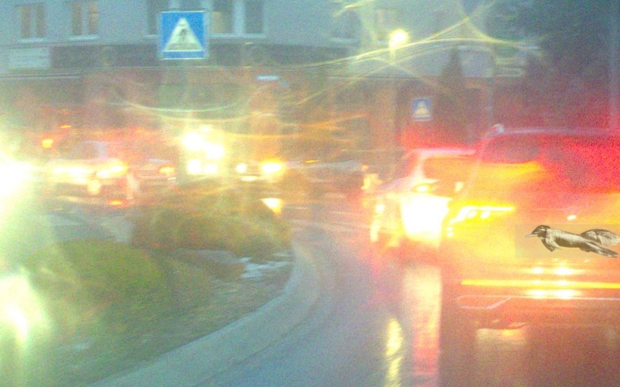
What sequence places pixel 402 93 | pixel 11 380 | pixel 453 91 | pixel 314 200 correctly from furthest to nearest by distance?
pixel 402 93, pixel 453 91, pixel 314 200, pixel 11 380

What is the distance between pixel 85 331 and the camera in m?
10.9

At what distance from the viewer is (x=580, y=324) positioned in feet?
40.5

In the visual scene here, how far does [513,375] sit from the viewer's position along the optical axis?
40.7 ft

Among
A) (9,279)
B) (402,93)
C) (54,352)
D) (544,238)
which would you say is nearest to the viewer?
(54,352)

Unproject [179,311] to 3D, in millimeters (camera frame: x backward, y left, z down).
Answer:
(-13417, 921, 833)

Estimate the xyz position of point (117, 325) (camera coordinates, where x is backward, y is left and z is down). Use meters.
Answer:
(-11.72, 1.19, 0.81)

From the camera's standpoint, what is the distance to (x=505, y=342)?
12457mm

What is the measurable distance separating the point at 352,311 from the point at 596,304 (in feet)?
16.0

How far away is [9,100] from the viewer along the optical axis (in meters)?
67.5

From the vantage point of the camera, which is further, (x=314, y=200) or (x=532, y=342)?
(x=314, y=200)

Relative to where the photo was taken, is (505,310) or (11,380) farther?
(505,310)

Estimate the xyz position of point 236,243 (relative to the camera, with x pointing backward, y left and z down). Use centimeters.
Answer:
(-1940, 75, 50)

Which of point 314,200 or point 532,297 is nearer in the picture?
point 532,297

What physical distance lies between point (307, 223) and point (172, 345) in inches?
490

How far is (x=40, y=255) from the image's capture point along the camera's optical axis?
13.2 metres

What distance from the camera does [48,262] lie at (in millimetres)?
13282

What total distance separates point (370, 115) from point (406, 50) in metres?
2.98

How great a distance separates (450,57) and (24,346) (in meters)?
59.6

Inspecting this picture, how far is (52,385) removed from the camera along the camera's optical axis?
33.8 ft

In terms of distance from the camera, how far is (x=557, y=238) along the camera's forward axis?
1249 cm

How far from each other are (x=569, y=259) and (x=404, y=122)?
50.8 meters

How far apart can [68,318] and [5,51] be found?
56.7 m
